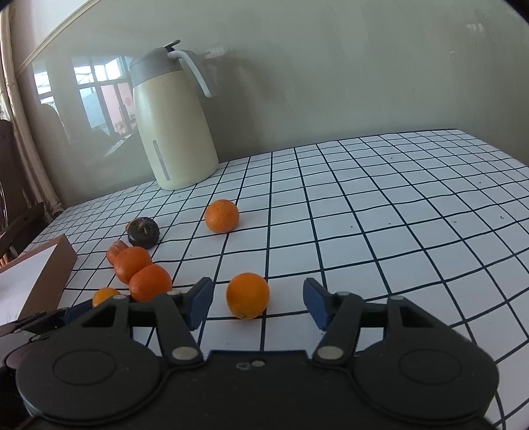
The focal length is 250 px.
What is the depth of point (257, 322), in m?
0.167
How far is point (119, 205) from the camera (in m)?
0.467
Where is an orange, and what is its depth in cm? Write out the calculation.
Position in the image: (247, 291)
Opposite edges: (247, 272), (247, 319)
Apparent span = 319 - 272 = 47 px
Real span ≈ 3.3 cm
Distance = focal length · real span / apparent span = 250 · 3.3 / 47 = 17.6 cm
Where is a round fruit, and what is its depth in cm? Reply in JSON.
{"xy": [151, 281], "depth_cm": 18.7}
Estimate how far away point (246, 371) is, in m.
0.051
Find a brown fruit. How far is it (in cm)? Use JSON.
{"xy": [114, 245], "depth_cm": 26.5}
